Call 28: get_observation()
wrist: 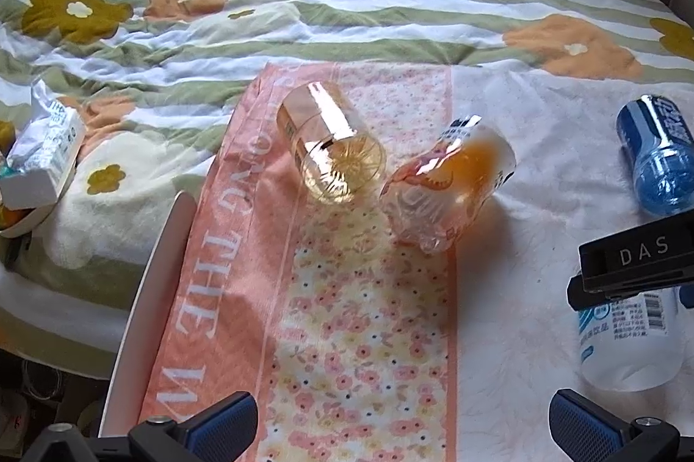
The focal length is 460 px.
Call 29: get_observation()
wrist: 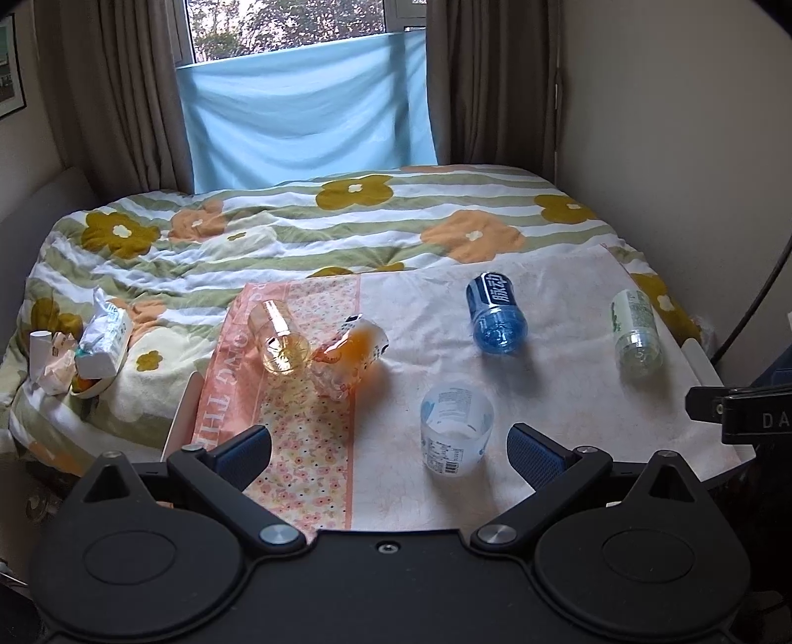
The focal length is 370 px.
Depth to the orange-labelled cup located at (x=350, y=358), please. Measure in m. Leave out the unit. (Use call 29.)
0.375
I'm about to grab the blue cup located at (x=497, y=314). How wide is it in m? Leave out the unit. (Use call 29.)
0.057
